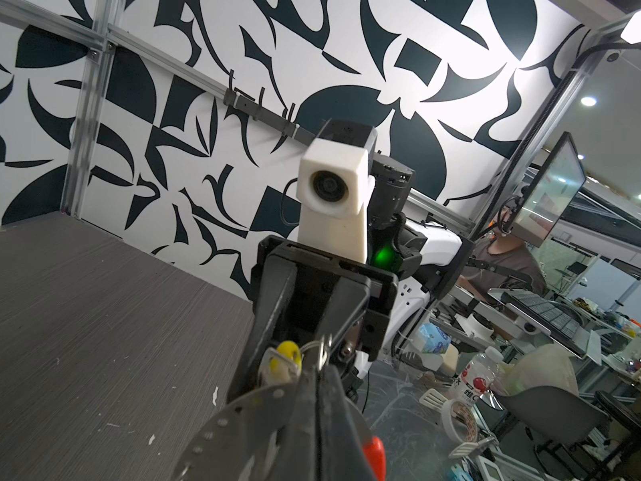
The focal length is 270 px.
Query: Compare point (534, 130) with point (544, 370): which one is closer to the camera? Format: JSON
Result: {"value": "point (534, 130)"}
Query: Estimate depth: point (341, 243). [cm] Format: JSON
Result: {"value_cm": 18.1}
Query: Given point (396, 173) and point (402, 160), return the one farther from the camera. Format: JSON
Result: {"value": "point (402, 160)"}
Query: how far is point (279, 243) from point (534, 130) in real life
[cm] Format: JSON
Result: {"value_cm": 75.1}
Query: Where along the depth axis is point (279, 243), counting from the camera (cm)? Format: JSON
Result: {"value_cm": 19.1}
Query: 50 cm — is point (434, 407) closer than that to the camera? Format: JSON
Result: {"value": false}
Query: Judging from the image, how far is point (402, 160) from point (544, 370) (cm)? Format: JSON
Result: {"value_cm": 114.8}
